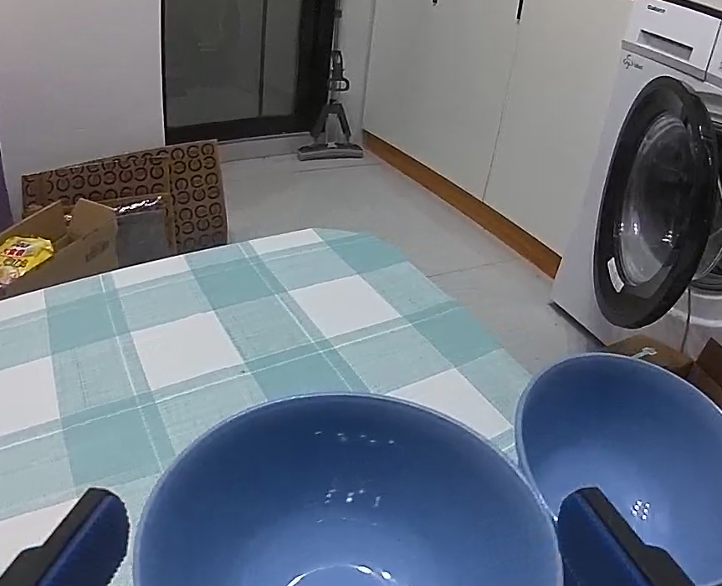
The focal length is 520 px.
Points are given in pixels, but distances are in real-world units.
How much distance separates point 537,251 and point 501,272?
5.26 inches

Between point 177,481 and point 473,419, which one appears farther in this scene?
point 473,419

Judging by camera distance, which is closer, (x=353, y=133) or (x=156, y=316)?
(x=156, y=316)

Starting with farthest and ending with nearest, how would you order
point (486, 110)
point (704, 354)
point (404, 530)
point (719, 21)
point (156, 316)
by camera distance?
1. point (486, 110)
2. point (704, 354)
3. point (719, 21)
4. point (156, 316)
5. point (404, 530)

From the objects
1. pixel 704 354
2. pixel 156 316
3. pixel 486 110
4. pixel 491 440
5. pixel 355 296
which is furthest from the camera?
pixel 486 110

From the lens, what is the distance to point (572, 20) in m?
1.132

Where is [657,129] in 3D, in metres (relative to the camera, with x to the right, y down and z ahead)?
(0.588, -0.338, 0.863)

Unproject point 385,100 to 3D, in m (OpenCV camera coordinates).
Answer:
(0.101, -0.778, 1.971)

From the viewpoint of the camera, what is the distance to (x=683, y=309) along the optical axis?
37.93 inches

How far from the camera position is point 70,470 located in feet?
0.940

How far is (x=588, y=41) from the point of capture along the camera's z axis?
1110 millimetres

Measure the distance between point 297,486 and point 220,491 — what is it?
4.4 cm

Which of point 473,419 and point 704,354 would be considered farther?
point 704,354

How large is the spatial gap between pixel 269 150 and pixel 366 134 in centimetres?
42.7

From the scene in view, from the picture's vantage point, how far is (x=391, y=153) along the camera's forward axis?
80.41 inches

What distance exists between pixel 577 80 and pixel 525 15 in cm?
26.5

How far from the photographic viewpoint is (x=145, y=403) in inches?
13.65

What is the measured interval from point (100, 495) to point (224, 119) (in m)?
2.003

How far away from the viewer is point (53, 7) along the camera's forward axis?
0.839m

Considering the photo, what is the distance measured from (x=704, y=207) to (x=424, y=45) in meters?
1.322

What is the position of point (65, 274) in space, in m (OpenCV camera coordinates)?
(-0.518, -0.043, 0.798)

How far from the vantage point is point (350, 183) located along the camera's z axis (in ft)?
6.127

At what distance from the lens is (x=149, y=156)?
1125mm
